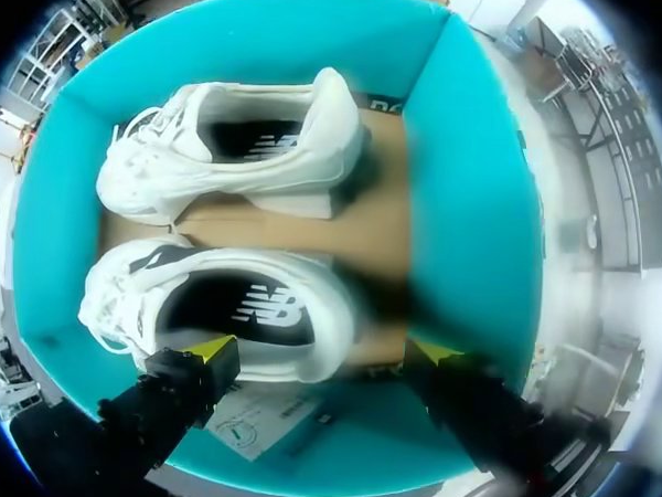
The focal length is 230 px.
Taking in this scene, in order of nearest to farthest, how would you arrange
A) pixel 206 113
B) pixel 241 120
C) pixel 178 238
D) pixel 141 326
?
pixel 141 326 < pixel 206 113 < pixel 241 120 < pixel 178 238

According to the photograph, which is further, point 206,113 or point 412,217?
point 412,217

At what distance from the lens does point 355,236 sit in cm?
21.5

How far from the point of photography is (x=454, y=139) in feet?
0.425

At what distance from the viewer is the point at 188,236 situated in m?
0.207

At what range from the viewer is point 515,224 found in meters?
0.080

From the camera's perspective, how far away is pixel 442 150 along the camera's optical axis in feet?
0.483

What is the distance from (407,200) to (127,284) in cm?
24.9

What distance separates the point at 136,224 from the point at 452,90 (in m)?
0.334

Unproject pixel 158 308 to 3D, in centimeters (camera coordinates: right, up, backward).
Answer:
(-9.1, -3.1, -9.6)

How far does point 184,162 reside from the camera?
111 mm

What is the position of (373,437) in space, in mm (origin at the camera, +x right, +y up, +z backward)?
(25, -106, -98)

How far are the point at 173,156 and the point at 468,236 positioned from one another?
18.2cm

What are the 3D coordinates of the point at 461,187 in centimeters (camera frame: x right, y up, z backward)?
(8.2, 3.9, -12.7)

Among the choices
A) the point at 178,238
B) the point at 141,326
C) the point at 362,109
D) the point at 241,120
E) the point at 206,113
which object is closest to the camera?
the point at 141,326

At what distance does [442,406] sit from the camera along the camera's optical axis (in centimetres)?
6.3

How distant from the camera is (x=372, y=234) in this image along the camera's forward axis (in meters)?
0.215

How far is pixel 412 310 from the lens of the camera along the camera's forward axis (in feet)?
0.671

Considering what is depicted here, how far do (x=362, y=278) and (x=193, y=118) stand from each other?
0.184m

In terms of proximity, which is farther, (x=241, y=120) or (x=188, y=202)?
(x=188, y=202)

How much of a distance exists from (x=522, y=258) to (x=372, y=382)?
0.152m

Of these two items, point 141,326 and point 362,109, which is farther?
point 362,109

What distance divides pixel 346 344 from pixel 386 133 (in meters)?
0.214
